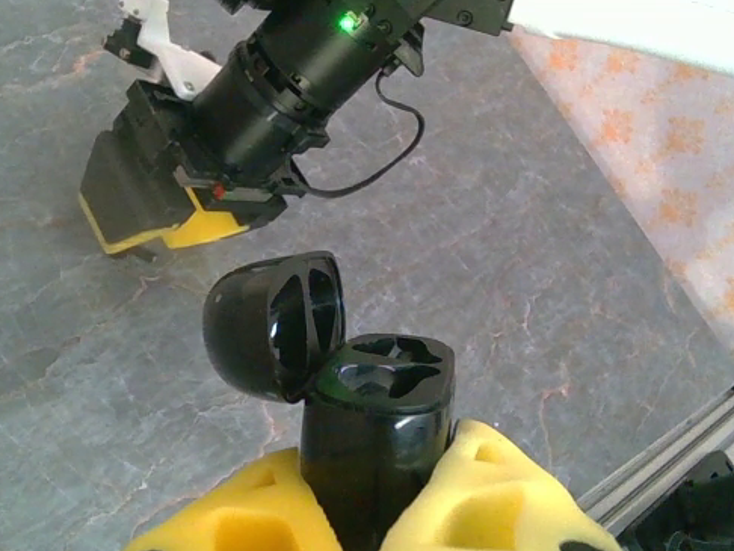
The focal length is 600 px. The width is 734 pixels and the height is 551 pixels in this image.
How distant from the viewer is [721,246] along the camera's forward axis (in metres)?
0.767

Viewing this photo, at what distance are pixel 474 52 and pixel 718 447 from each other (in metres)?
0.557

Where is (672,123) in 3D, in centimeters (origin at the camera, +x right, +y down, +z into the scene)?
(40.9, -20.4, 78.8)

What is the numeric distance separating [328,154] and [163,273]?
20.4 cm

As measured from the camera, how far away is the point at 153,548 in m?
0.066

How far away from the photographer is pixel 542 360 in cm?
53.2

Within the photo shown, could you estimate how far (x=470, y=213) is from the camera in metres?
0.591

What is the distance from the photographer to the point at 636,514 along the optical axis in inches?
19.32

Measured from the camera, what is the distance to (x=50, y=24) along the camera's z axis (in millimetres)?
429

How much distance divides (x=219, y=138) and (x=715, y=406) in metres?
0.614

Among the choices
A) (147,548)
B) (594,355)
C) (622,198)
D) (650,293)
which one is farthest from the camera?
(622,198)

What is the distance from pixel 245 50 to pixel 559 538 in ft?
0.883

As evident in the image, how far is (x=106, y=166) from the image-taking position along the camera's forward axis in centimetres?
30.0

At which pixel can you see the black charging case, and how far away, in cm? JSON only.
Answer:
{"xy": [378, 412], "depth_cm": 7.8}

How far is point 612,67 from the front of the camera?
83.7 cm

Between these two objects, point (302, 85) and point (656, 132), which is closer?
point (302, 85)

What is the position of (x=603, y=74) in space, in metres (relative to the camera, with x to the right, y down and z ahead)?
(0.341, -0.290, 0.848)

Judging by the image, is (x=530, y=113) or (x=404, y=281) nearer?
(x=404, y=281)
